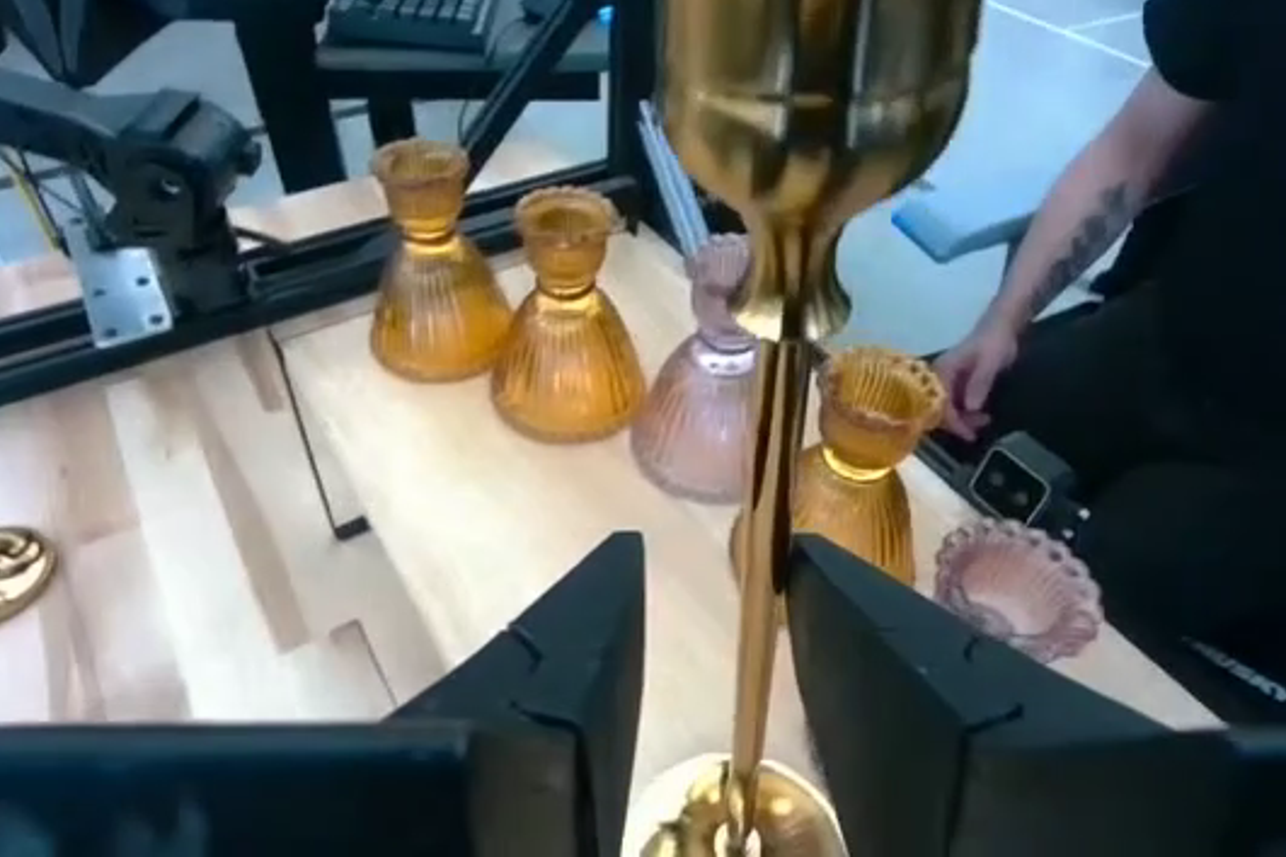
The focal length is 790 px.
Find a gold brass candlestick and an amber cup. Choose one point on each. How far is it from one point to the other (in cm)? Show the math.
Gold brass candlestick: pixel (814, 71), depth ≈ 7.2 cm
Amber cup: pixel (441, 308), depth ≈ 34.5 cm
Difference in the image plane ≈ 10.7 cm
Depth difference = 34.5 - 7.2 = 27.3 cm
Total distance = √(difference in the image plane² + depth difference²) = √(10.7² + 27.3²) = 29.3 cm
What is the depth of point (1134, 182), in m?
0.851
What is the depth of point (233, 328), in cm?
59.0
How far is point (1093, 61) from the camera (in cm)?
319.6
